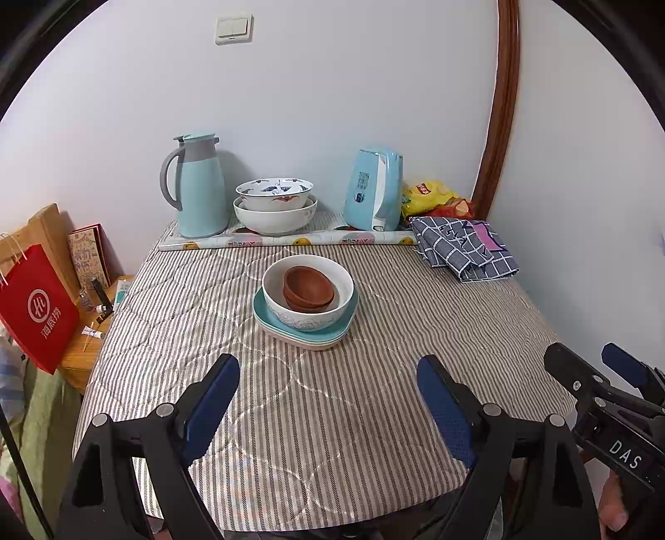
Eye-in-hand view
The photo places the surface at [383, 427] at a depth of 26.3cm.
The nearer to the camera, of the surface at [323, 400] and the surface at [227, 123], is the surface at [323, 400].
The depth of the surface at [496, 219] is 70.3cm.
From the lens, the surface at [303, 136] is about 56.3cm away.
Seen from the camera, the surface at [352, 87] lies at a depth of 49.5cm.
